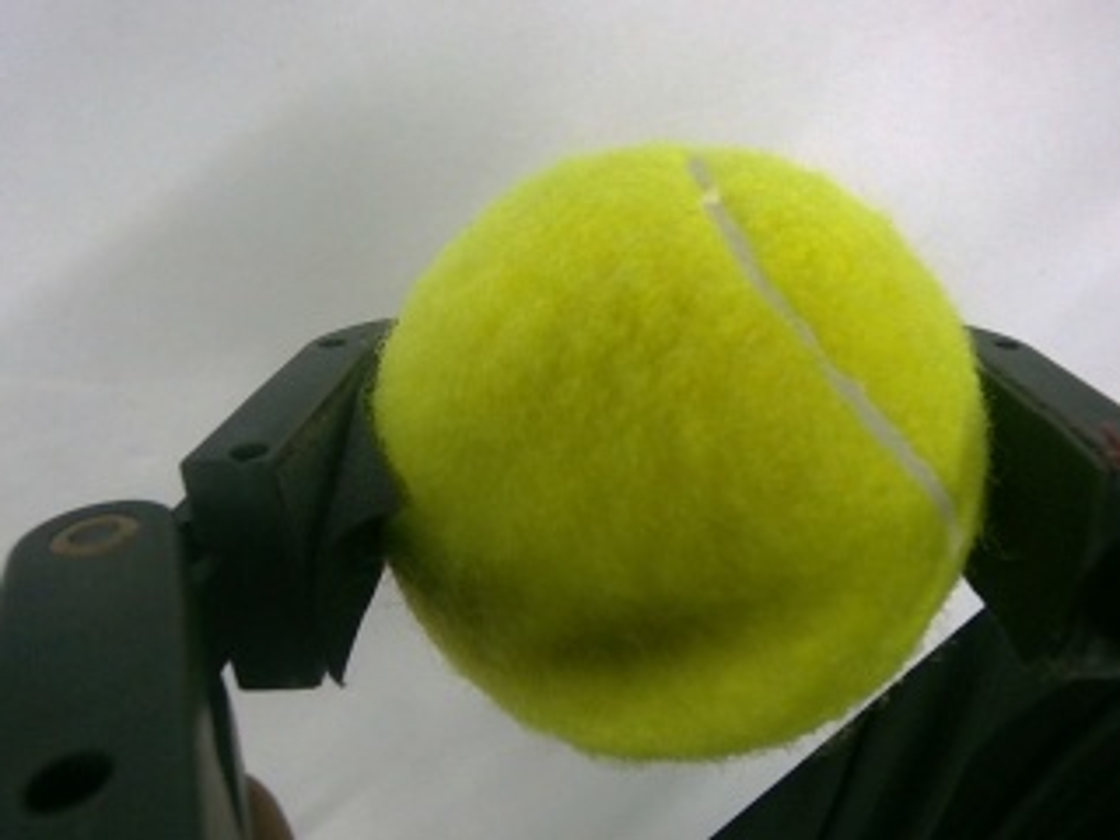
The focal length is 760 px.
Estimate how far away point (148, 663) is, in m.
0.047
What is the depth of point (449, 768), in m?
0.180
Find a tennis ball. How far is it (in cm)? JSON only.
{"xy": [680, 425], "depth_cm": 5.4}
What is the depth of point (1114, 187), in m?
0.183
